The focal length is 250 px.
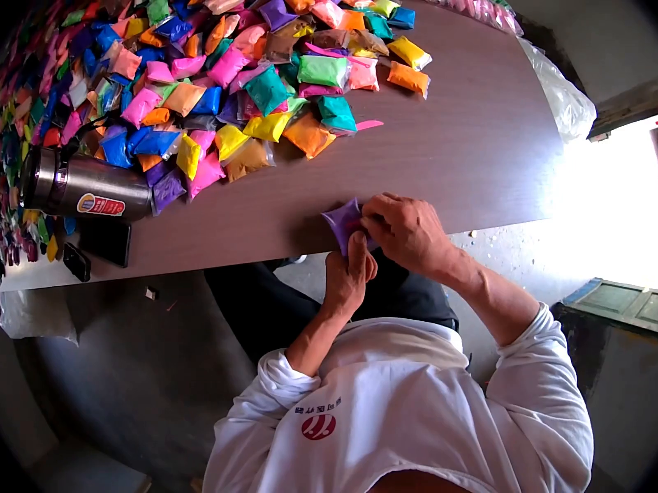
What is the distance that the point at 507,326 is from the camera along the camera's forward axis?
0.874 feet

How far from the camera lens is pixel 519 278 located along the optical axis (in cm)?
106.3

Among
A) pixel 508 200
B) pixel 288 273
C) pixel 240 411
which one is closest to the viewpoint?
pixel 240 411

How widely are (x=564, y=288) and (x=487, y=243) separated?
778 mm

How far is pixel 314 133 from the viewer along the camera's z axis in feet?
1.029

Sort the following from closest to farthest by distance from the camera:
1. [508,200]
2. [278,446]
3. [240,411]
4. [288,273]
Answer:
[278,446] → [240,411] → [508,200] → [288,273]

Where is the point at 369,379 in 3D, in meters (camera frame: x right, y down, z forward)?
(0.052, 0.172, 0.291)

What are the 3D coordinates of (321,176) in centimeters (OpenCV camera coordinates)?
(-1.0, -9.6, 33.5)

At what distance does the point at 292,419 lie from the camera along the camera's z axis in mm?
261

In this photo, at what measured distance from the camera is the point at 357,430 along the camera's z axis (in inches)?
8.37

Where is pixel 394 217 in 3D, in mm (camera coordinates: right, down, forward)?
(73, -32, 273)

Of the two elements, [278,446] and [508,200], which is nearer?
[278,446]

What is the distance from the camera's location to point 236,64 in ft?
0.915

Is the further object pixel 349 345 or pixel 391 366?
pixel 349 345

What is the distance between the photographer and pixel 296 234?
34.7 centimetres

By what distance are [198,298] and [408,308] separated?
88.0 centimetres

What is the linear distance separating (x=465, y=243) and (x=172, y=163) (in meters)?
1.099

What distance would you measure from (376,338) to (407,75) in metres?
0.418

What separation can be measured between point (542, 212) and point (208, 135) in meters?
0.578

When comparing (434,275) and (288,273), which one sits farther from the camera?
(288,273)

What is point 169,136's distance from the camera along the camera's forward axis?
0.280m

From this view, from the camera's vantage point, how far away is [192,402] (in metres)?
1.261

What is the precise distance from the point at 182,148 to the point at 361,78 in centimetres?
27.8
